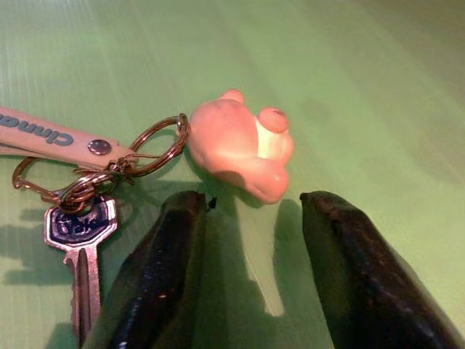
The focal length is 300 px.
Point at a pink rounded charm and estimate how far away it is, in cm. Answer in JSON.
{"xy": [240, 145], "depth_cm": 10.6}
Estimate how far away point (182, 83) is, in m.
0.143
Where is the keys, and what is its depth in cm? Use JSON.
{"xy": [76, 211], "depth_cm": 9.7}
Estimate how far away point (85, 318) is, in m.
0.082
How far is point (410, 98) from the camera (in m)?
0.174
